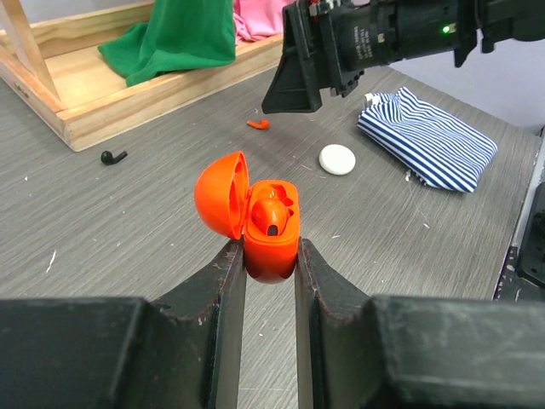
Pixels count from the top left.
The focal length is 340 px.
Query: How long is the lid at (222, 187) physically?
Result: The longest measurement of the lid at (222, 187) is around 3.0 cm.
Query: What's the depth of the orange-red charging case at (261, 212) in this frame?
Result: The scene depth at the orange-red charging case at (261, 212) is 12.1 cm.
Query: Between the lid at (222, 187) and the black earbud at (106, 158), what's closest to the camera?
Result: Between the black earbud at (106, 158) and the lid at (222, 187), the nearer to the camera turns out to be the lid.
Query: Tell me how far it is between the black earbud at (106, 158) and the lid at (222, 187).
Result: The real-world distance between the black earbud at (106, 158) and the lid at (222, 187) is approximately 34.3 cm.
Query: How far should the jaws open to grab the lid at (222, 187)?
Result: The span of the lid at (222, 187) from edge to edge is 2.1 cm.
